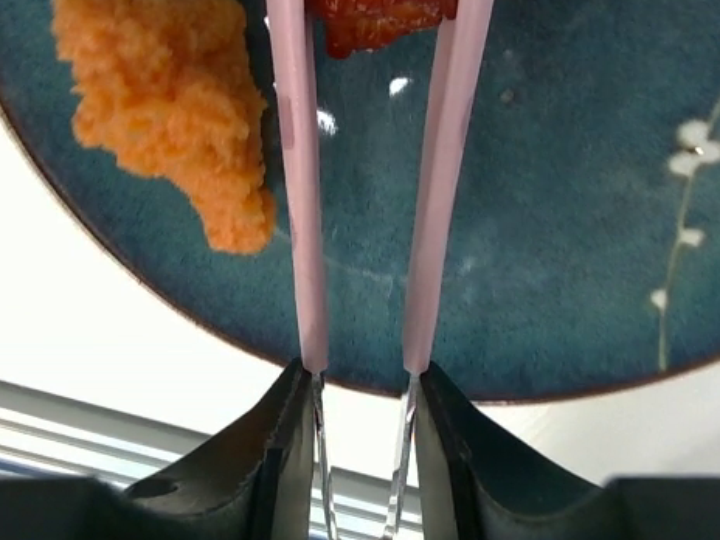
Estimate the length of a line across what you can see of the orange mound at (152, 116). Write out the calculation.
Real span ≈ 3.9 cm
Endpoints: (75, 132), (259, 94)
Span in pixels = √((259 - 75)² + (132 - 94)²) = 188 px
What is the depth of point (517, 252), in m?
0.174
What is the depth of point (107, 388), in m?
0.267
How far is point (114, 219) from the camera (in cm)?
15.9
